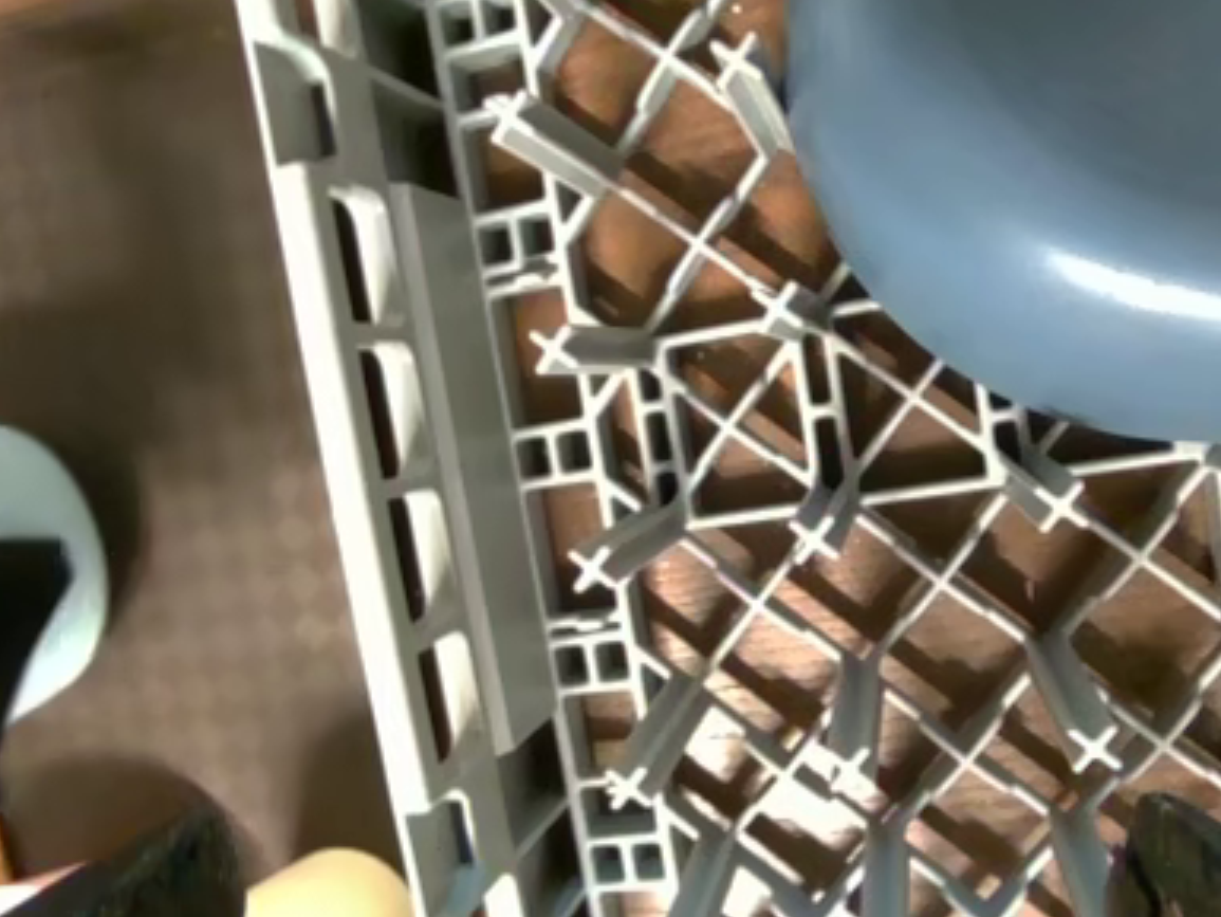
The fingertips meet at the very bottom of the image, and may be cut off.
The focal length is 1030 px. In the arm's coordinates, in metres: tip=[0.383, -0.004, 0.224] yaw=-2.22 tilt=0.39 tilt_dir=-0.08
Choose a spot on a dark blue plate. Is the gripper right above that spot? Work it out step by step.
Dark blue plate: at (1206, 166)
Going straight down, the gripper lands at: (825, 556)
Gap right in the image: about 0.074 m
Gap up in the image: about 0.089 m
Image right, in the arm's axes = (cos(yaw), sin(yaw)) = (cos(-2.22), sin(-2.22)) = (-0.605, -0.797)
Image up, in the arm's axes = (-sin(yaw), cos(yaw)) = (0.797, -0.605)
Move = gap right * image right + gap up * image up = 0.074 * (-0.605, -0.797) + 0.089 * (0.797, -0.605) = (0.026, -0.113) m
New position = tip + move = (0.383, -0.004) + (0.026, -0.113) = (0.409, -0.117) m
Distance to move = sqrt(0.026^2 + (-0.113)^2) = 0.116 m
Lined up (within 0.02 m)? 0.116 >= 0.02, so no
